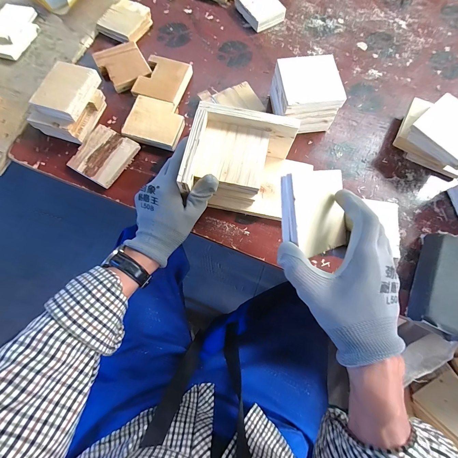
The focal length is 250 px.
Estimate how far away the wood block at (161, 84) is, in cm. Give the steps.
Edge pixels: (137, 77), (185, 91)
Real span ≈ 9.1 cm
Apparent span = √((185 - 137)² + (91 - 77)²) = 50 px
Depth = focal length × real span / apparent span = 250 × 9.1 / 50 = 45.5 cm
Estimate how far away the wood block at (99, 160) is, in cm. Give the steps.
Edge pixels: (119, 134), (86, 177)
Real span ≈ 9.2 cm
Apparent span = √((119 - 86)² + (177 - 134)²) = 54 px
Depth = focal length × real span / apparent span = 250 × 9.2 / 54 = 42.6 cm
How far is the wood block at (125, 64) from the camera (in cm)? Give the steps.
Edge pixels: (106, 48), (130, 89)
Real span ≈ 8.9 cm
Apparent span = √((130 - 106)² + (89 - 48)²) = 48 px
Depth = focal length × real span / apparent span = 250 × 8.9 / 48 = 46.4 cm
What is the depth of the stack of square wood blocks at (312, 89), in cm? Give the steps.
Edge pixels: (308, 55), (308, 132)
Real span ≈ 13.0 cm
Apparent span = 132 - 55 = 77 px
Depth = focal length × real span / apparent span = 250 × 13.0 / 77 = 42.2 cm
